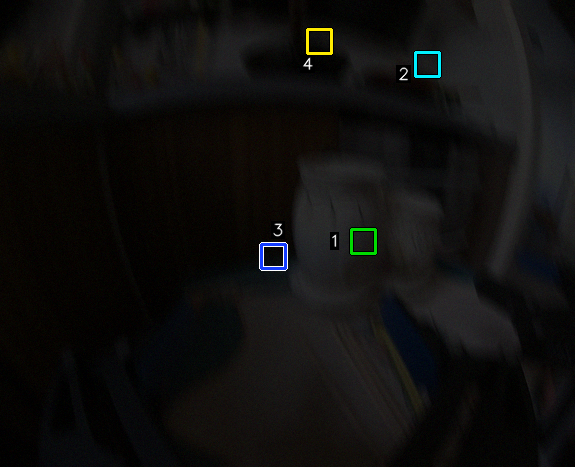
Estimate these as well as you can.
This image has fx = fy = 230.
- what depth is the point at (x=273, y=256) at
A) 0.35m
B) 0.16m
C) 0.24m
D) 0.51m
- D
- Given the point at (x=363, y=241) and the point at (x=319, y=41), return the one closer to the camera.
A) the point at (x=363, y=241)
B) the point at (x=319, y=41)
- A
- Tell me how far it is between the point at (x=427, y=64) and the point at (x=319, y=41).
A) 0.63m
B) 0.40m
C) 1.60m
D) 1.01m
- D
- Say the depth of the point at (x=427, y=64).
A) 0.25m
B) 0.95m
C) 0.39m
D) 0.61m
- B
